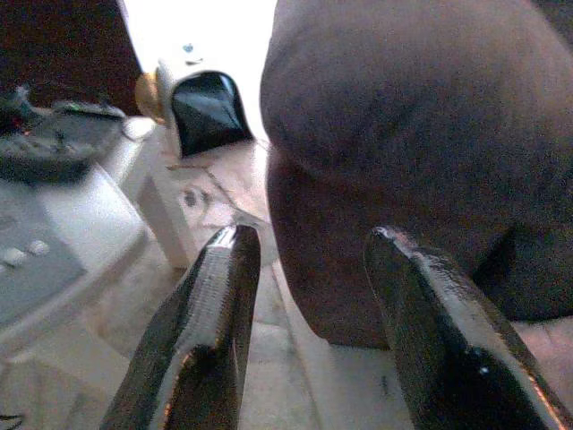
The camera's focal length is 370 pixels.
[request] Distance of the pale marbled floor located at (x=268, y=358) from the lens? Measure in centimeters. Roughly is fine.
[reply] Estimated at 69 cm.
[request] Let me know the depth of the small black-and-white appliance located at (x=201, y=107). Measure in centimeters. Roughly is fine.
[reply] Around 95 cm.
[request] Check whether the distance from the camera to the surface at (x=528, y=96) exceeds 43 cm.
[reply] no
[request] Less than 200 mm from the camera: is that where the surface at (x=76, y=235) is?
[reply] no
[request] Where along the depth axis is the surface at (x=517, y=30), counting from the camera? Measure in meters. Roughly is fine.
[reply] Somewhere near 0.24 m.
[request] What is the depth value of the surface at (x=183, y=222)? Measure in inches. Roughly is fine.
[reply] Looks like 28 in.
